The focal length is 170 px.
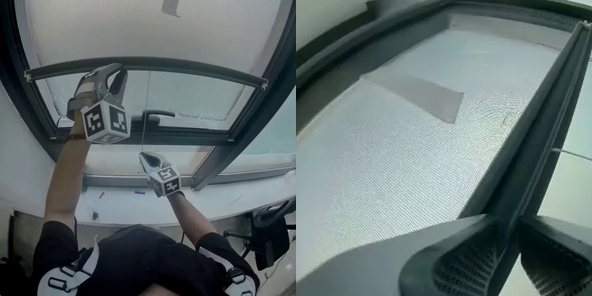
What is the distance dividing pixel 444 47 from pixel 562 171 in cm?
41.0

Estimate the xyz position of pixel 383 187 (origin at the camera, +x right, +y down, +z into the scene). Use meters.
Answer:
(-0.080, 0.051, 0.230)

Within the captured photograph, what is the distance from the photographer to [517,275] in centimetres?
13.9

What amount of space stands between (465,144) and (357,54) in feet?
1.095

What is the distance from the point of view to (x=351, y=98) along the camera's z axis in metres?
0.372

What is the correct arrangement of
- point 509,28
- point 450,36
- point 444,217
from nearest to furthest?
point 444,217 → point 509,28 → point 450,36

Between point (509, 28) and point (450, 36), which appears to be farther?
point (450, 36)

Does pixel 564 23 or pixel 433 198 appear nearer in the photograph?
pixel 433 198

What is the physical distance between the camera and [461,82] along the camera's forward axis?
308 millimetres

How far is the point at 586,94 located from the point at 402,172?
1.068 feet

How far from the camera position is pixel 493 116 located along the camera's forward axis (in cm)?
24.3

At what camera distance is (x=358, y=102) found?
0.354 m

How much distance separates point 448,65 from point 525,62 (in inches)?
6.64

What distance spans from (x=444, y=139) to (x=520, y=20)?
1.273 ft

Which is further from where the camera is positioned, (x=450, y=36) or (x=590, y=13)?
(x=450, y=36)

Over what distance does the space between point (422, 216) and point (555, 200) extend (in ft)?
0.489

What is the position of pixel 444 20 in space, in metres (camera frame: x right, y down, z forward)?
(-0.026, -0.404, 0.477)

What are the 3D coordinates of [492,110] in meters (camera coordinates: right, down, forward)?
(0.072, -0.057, 0.250)

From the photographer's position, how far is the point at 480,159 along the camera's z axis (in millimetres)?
212

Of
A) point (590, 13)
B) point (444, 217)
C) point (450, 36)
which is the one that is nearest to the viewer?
point (444, 217)

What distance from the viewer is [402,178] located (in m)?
0.229

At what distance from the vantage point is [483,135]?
0.229m

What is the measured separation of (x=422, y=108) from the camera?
0.291 meters
